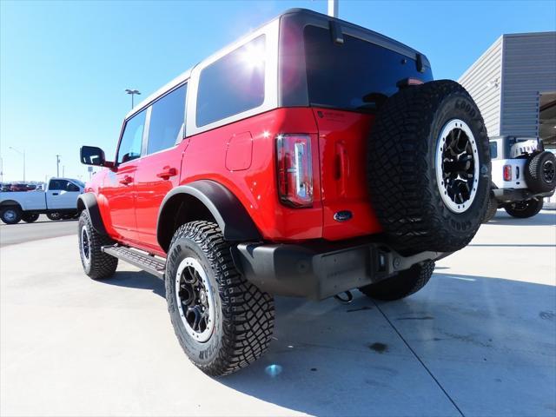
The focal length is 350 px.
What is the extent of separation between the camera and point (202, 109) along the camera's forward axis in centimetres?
247

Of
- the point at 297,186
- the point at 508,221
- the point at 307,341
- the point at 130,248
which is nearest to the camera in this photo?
the point at 297,186

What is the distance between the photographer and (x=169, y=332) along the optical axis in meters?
2.85

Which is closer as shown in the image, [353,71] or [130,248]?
[353,71]

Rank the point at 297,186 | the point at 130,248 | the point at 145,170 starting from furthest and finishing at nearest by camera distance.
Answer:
the point at 130,248
the point at 145,170
the point at 297,186

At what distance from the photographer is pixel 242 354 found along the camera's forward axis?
2.00 metres

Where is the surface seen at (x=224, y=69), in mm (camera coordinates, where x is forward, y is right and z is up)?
(2312, -354, 918)

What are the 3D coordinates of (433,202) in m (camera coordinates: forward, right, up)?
(1.78, 0.80, 0.03)

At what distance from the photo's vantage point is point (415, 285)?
316 centimetres

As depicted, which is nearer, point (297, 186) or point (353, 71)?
point (297, 186)

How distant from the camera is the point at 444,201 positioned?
74.1 inches

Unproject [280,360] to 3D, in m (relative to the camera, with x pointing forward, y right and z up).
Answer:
(2.36, 0.01, -1.03)

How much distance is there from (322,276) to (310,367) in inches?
35.1

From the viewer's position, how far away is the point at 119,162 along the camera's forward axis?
13.2ft

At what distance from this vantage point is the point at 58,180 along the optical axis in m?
16.0

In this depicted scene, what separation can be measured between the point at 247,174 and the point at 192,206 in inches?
31.3

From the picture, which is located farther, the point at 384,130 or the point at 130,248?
the point at 130,248

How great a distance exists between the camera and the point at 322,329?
2.86m

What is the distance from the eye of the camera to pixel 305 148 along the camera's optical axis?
1.76 meters

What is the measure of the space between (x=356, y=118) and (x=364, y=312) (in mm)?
1951

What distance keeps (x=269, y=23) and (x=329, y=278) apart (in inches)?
56.4

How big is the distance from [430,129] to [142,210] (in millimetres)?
2517

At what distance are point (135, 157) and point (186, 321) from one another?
6.52ft
